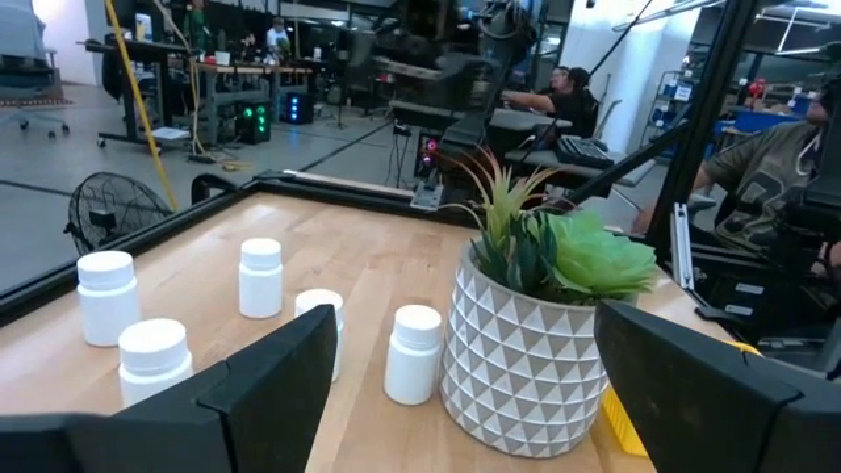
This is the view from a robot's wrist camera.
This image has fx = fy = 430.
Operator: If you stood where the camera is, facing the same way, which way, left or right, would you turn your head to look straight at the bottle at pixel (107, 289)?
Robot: Left.
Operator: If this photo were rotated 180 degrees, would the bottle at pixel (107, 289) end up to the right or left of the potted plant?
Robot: Right.
